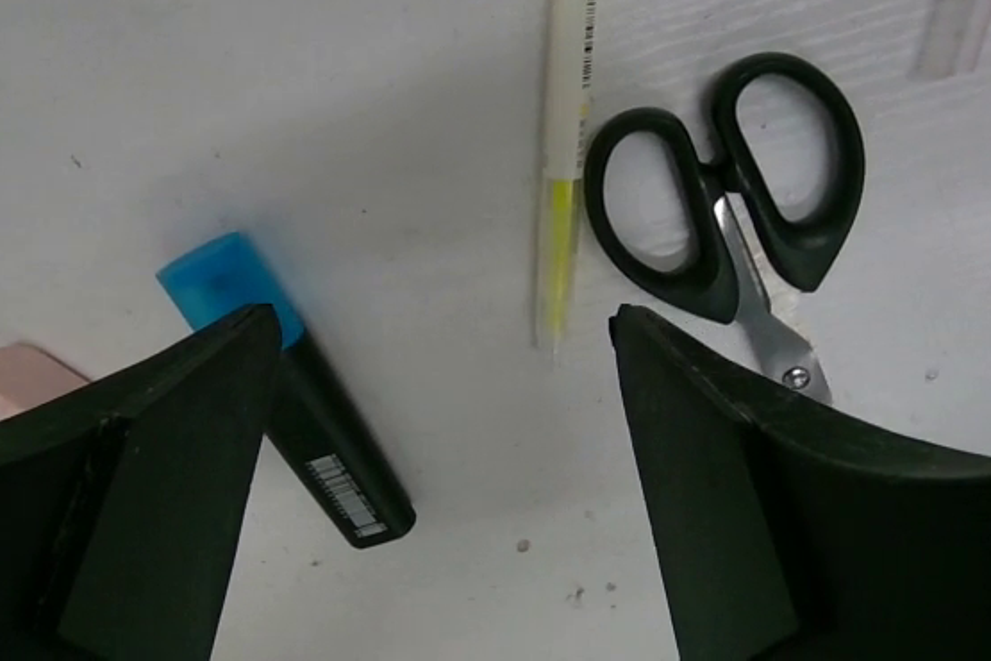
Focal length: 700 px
Tell me the sideways offset of the thin pale-yellow stick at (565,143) relative to the end effector. Roughly is fine. -> Right 1 inch
In which lateral direction, left or right, does the blue-capped marker sit relative to the gripper? -> Left
